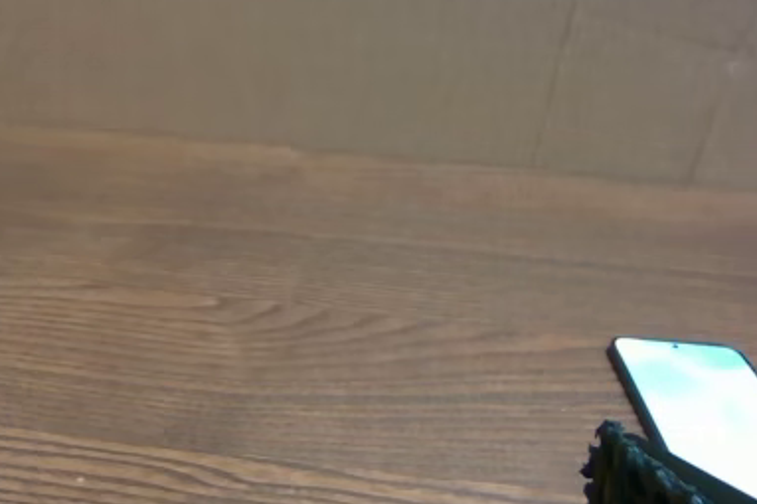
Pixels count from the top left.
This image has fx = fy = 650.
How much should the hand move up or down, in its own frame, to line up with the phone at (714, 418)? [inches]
Down by 6.2 inches.
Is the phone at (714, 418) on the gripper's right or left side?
Right.
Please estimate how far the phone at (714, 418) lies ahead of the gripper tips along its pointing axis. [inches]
7.2 inches.
